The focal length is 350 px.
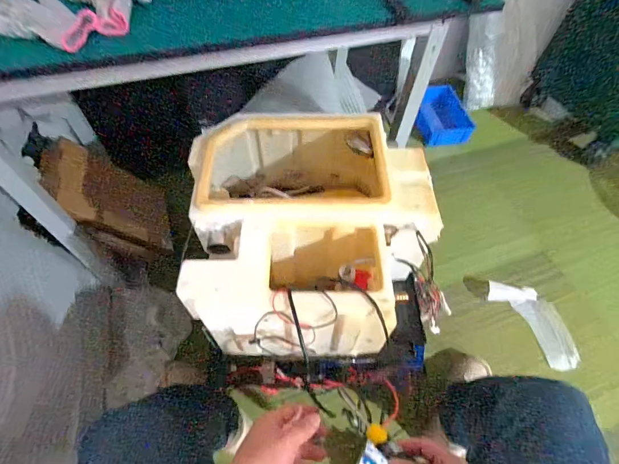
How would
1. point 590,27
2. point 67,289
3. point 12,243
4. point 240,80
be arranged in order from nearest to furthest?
1. point 12,243
2. point 67,289
3. point 240,80
4. point 590,27

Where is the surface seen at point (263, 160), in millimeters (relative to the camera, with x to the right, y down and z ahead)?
(-100, -156, 768)

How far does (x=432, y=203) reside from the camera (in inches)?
21.66

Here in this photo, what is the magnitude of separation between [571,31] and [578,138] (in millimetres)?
434

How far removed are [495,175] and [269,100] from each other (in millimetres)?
968

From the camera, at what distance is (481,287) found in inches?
43.87

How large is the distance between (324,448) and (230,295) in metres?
0.644

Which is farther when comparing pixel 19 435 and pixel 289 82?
pixel 289 82

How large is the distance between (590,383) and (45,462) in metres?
1.354

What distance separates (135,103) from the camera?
1.021m

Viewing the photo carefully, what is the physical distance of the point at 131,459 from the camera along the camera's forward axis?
62.0 centimetres

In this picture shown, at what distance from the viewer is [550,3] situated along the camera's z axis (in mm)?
1369

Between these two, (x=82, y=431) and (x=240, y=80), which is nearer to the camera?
(x=82, y=431)

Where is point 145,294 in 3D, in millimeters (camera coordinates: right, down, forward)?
(-500, 190, 1073)

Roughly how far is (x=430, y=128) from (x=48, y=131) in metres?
1.405

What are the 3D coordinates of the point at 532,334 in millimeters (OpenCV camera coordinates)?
(662, 304, 1050)

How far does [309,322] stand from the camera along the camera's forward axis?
1.548 ft

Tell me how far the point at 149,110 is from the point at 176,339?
672 millimetres

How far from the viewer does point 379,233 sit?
0.513 meters

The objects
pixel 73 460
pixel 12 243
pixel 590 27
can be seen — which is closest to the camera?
pixel 73 460

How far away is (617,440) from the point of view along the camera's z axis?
0.989m

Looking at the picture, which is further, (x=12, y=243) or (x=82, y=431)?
(x=12, y=243)

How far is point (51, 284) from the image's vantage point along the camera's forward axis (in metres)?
0.789
